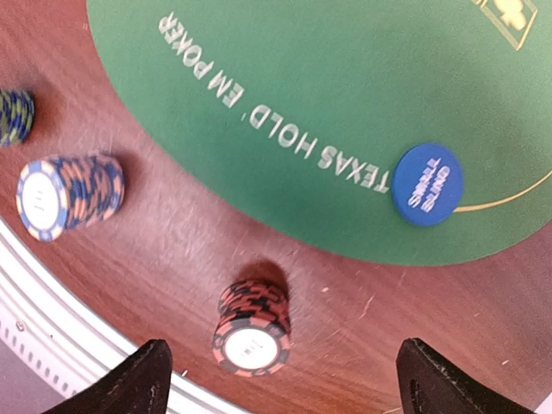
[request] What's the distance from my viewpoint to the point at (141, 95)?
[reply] It's about 14.7 centimetres away.
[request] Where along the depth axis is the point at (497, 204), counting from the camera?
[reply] Estimated at 16.2 centimetres.
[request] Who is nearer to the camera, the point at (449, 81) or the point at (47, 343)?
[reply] The closer one is the point at (449, 81).
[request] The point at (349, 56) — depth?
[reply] Approximately 14.6 centimetres.
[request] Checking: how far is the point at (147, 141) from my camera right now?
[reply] Approximately 15.4 centimetres.
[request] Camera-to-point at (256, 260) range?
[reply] I'd say 16.7 centimetres.
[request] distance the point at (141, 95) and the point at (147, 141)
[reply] That's roughly 2.7 centimetres.
